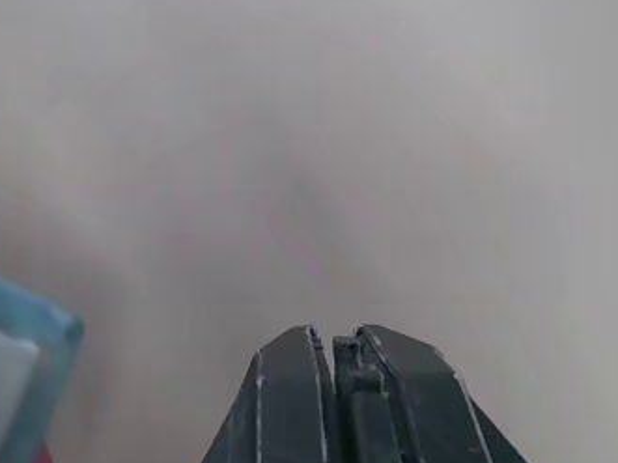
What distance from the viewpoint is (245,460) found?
2.63 inches

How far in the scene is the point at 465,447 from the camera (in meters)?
0.067

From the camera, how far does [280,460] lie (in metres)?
0.064

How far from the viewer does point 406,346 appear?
0.084m
